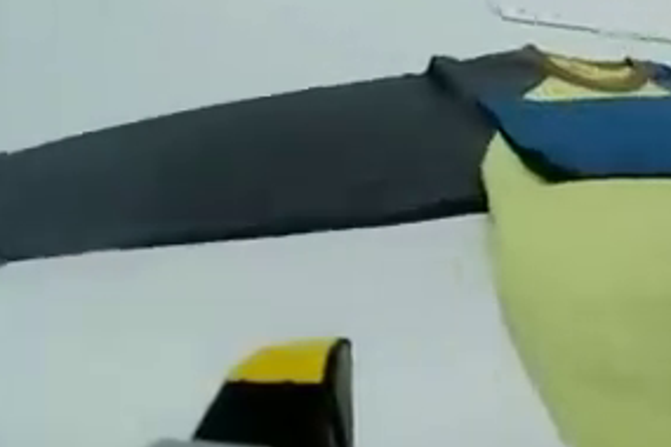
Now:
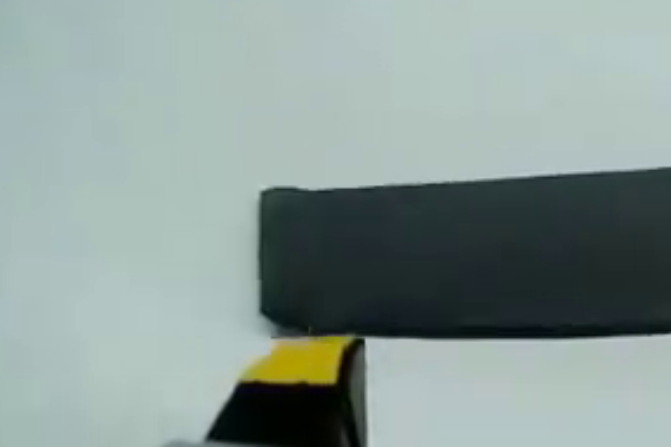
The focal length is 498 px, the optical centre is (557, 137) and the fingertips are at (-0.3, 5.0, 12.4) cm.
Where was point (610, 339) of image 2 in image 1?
[238, 243]
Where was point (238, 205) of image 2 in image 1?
out of view
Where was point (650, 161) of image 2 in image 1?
[303, 83]
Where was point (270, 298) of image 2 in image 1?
out of view
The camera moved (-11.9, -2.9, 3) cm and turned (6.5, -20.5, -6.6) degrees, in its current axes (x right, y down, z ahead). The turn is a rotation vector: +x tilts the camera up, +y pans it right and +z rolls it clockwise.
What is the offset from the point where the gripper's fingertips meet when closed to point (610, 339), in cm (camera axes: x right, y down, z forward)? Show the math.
Same point in image 1: (238, 243)
Lens distortion: too large to triangulate
Depth by eye ≈ 20.4 cm
Right of the camera ≈ 2.4 cm
Down from the camera ≈ 8.9 cm
From the fingertips = (right, down, depth) − fingertips = (2.4, 8.9, 20.4) − (-0.3, 5.0, 12.4) = (2.7, 3.9, 8.0) cm
Between the fingers? no
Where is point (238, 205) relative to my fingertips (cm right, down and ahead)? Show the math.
Same point in image 1: out of view, so can't triangulate
Depth by eye ≈ 21.6 cm
Right of the camera ≈ -16.3 cm
Down from the camera ≈ 3.5 cm
From the fingertips = (right, down, depth) − fingertips = (-16.3, 3.5, 21.6) − (-0.3, 5.0, 12.4) = (-16.0, -1.5, 9.2) cm
Between the fingers? no
